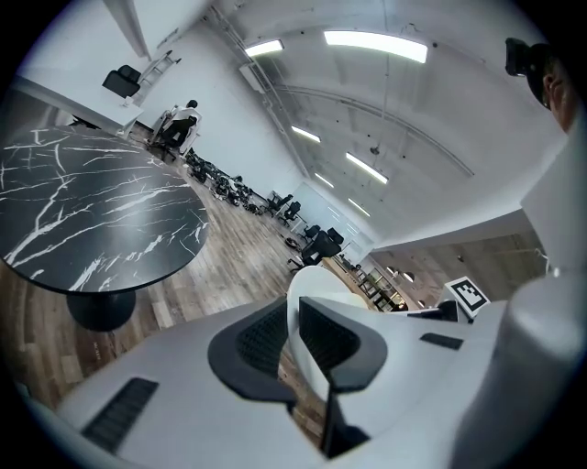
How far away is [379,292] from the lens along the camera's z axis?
2.182m

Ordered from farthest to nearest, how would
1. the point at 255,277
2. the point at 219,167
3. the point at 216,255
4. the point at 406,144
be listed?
the point at 219,167, the point at 406,144, the point at 255,277, the point at 216,255

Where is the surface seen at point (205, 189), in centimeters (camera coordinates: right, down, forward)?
(-177.5, -88.5, 253.6)

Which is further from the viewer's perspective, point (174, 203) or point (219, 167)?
point (219, 167)

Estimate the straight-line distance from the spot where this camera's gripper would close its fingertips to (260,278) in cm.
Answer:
177.7

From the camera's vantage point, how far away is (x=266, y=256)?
2397 mm

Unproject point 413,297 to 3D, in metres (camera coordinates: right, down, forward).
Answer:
(5.370, 2.909, 4.660)

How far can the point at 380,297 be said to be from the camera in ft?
7.109

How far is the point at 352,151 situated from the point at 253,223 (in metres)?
3.872

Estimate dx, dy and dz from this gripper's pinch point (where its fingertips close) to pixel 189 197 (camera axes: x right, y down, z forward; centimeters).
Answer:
(-47.4, -21.1, 42.9)

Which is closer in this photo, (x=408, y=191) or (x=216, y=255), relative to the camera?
(x=216, y=255)

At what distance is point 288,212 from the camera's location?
582.5cm

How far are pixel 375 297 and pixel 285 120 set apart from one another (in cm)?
567.1

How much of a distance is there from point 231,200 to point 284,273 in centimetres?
213.4

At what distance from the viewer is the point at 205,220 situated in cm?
52.3

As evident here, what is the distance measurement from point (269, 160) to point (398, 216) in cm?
573.5

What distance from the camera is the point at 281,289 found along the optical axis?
1.878 meters

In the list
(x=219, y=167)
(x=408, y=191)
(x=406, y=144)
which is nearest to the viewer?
(x=406, y=144)

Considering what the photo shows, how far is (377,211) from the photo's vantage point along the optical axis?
5.395 metres

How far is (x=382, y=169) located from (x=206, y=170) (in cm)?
494.4

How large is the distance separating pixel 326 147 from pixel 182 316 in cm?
609.7

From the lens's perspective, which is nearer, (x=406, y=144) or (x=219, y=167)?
(x=406, y=144)

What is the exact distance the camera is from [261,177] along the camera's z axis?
18.767 ft

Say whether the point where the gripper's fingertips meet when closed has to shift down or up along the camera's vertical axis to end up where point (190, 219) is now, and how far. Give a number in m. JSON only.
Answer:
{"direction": "up", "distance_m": 0.099}

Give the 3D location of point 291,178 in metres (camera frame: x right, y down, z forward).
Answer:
(-0.039, -2.710, 6.713)

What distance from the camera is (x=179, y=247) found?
0.318 metres

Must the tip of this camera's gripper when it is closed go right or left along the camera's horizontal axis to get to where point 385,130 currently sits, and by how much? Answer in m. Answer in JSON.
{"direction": "right", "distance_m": 2.035}
